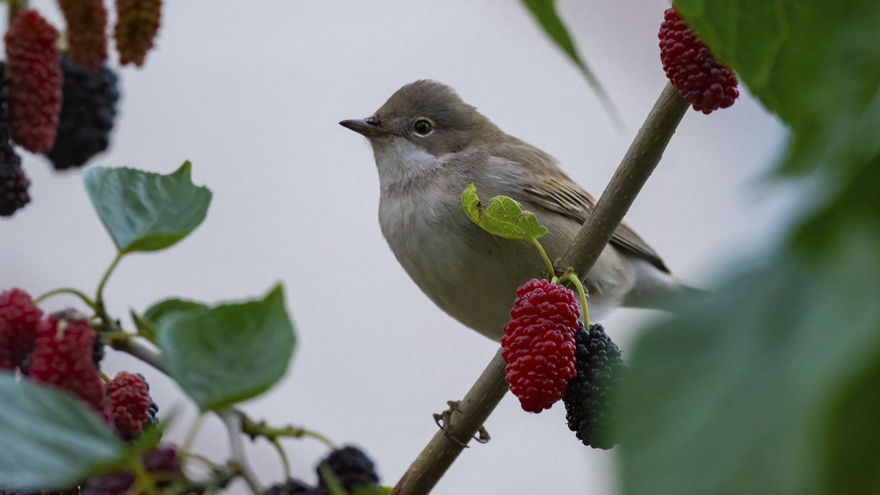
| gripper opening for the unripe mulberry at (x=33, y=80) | 0.01 m |
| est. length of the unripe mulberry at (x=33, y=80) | 0.03 m |
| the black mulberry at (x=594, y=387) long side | 0.03 m |
